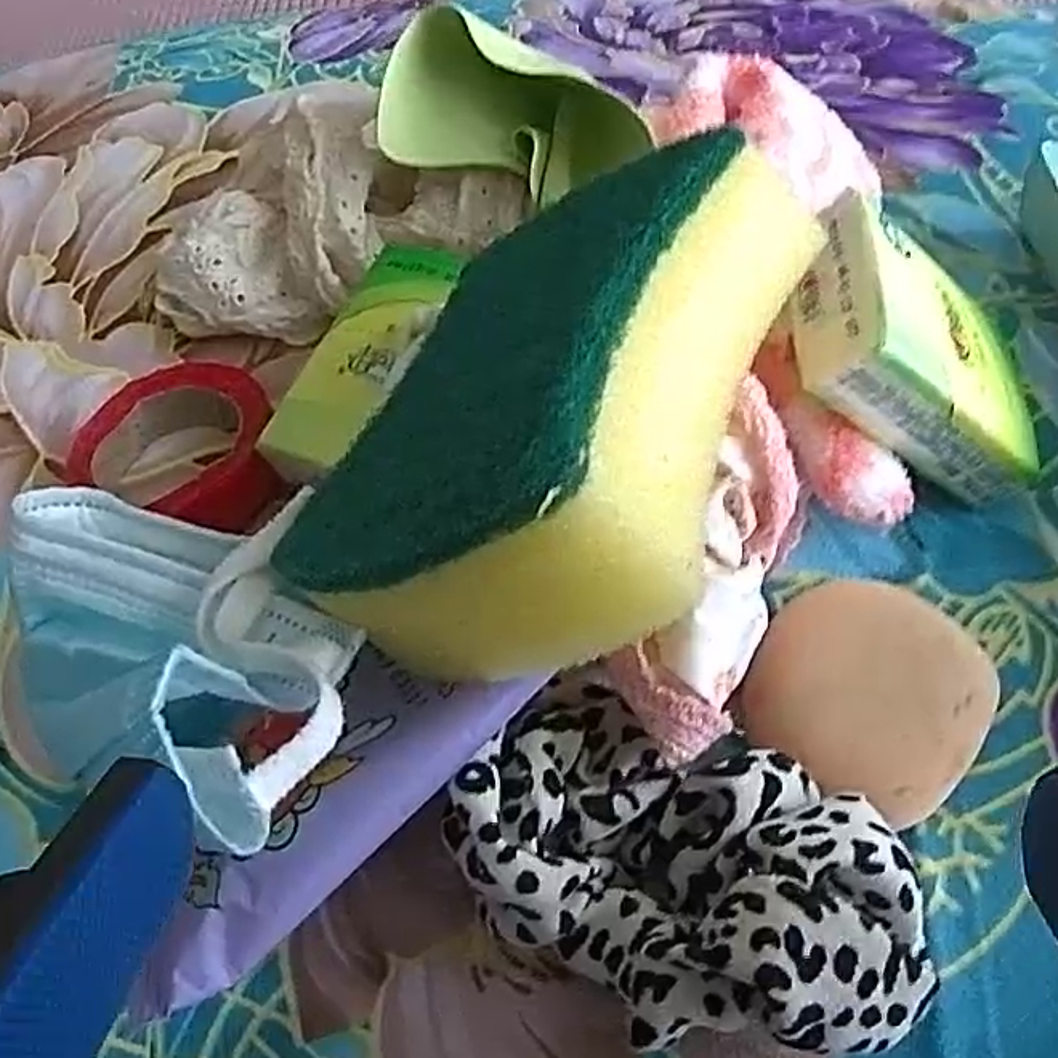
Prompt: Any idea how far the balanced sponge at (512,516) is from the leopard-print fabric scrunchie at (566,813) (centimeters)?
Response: about 6 centimeters

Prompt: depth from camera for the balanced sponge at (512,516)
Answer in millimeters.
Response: about 122 millimeters

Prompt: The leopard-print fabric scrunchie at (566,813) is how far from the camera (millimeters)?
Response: about 156 millimeters

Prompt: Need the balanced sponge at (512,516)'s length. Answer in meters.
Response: about 0.10 meters

